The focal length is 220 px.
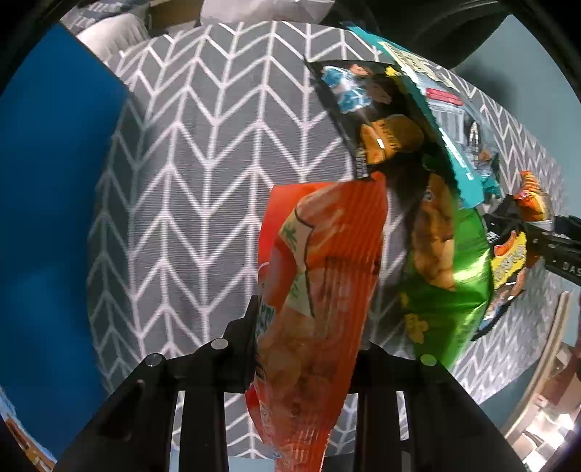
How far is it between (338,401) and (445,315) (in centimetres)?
6.7

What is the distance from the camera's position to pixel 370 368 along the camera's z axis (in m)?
0.07

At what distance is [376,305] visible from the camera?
0.389ft

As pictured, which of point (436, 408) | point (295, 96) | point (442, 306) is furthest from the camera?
point (295, 96)

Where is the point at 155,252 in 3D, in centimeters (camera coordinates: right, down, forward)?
(-7.4, 0.5, 10.8)

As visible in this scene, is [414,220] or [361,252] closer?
[361,252]

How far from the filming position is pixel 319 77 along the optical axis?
0.11 m

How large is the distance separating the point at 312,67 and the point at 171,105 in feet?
0.29

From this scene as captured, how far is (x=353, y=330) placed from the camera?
5.9cm

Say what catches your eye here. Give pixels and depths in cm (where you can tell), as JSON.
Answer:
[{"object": "grey chevron cloth", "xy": [203, 174], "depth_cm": 10.7}, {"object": "orange snack bag", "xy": [320, 276], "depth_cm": 6.0}, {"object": "teal bag", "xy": [436, 105]}, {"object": "green bag", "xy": [450, 276], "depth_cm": 8.2}, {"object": "black bag", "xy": [367, 109], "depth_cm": 10.3}]

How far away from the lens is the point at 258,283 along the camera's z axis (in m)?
0.10

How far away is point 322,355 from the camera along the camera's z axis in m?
0.06

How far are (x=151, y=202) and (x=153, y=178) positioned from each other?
1.4 centimetres

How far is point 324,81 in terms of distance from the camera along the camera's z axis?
108mm

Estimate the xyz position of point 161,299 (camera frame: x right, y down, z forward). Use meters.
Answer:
(-0.073, 0.032, 0.110)

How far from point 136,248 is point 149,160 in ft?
0.17

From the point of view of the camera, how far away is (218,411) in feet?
0.16

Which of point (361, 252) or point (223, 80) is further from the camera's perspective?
point (223, 80)
